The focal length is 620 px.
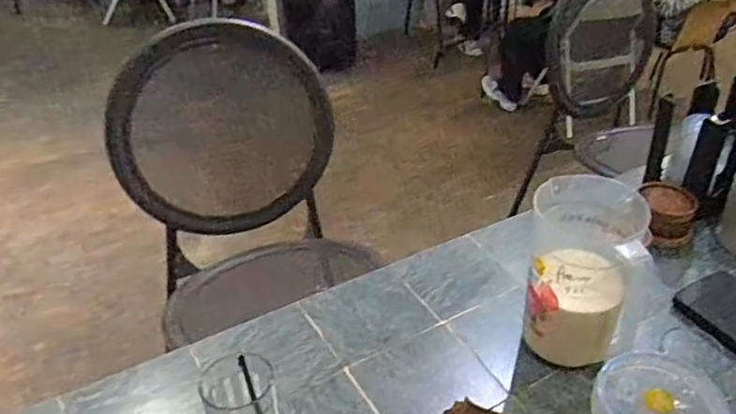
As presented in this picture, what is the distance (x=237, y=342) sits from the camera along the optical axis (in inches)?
33.14

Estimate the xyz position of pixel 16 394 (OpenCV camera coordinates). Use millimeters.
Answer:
(-1122, 609, 2148)

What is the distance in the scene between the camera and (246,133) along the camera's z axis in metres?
1.288

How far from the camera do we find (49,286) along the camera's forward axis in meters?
2.518

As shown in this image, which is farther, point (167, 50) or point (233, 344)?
point (167, 50)

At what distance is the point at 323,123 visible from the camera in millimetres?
1328

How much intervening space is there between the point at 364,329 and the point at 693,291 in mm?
472

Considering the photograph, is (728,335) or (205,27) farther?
(205,27)

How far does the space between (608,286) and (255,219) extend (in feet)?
2.716

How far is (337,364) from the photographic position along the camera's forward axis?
0.795m

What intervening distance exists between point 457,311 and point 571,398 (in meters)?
0.210

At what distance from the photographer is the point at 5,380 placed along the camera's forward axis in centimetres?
216.7

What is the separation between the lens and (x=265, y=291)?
127.5 centimetres

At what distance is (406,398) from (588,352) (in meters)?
0.225

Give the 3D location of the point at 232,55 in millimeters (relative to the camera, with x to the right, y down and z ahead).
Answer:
(-257, -291, 1245)

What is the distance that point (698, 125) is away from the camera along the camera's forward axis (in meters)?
0.957

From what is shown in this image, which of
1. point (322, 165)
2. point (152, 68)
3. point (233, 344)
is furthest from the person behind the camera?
point (322, 165)

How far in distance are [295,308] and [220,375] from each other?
0.907 ft

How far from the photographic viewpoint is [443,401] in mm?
741

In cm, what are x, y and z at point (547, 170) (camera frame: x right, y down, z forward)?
(51.0, -10.3, 170.3)

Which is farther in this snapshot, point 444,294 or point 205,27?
point 205,27

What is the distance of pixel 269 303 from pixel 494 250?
0.513 metres

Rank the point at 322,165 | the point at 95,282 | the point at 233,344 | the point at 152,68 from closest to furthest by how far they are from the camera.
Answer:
1. the point at 233,344
2. the point at 152,68
3. the point at 322,165
4. the point at 95,282
